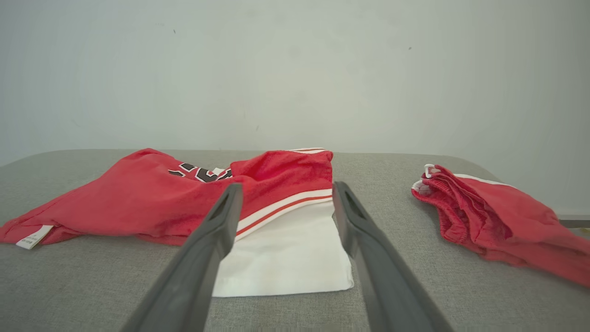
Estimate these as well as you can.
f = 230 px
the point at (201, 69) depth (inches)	22.3
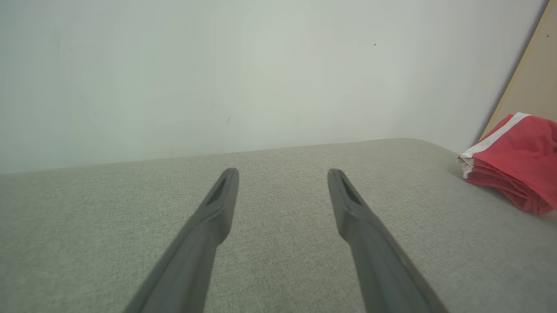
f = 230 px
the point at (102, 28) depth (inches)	13.4
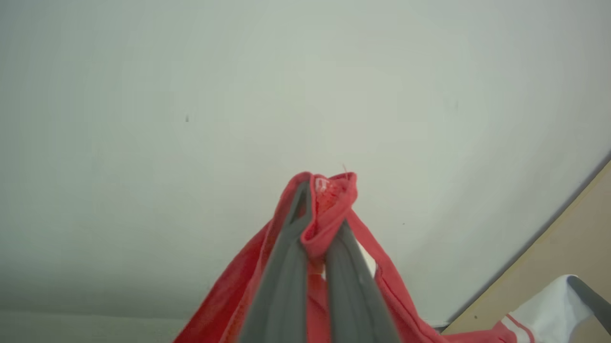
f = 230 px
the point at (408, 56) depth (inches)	16.4
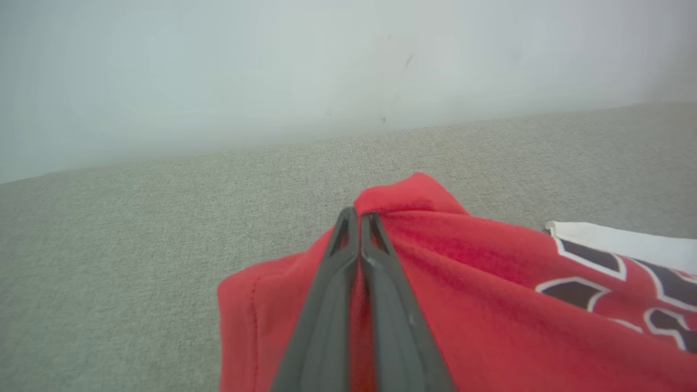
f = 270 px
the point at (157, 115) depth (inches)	14.0
